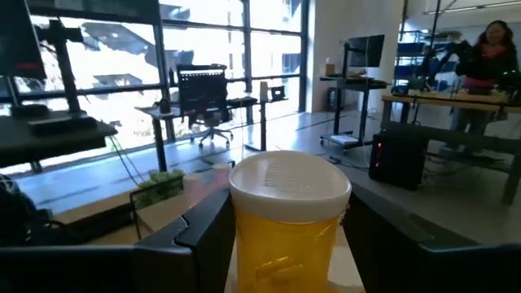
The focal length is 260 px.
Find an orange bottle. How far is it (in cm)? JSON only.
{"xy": [286, 232], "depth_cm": 8.6}
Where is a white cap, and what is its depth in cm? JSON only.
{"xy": [290, 185], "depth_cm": 9.1}
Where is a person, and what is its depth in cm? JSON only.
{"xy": [488, 49], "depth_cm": 285.5}
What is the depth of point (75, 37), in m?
1.050
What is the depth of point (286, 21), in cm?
477.3
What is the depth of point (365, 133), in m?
3.590
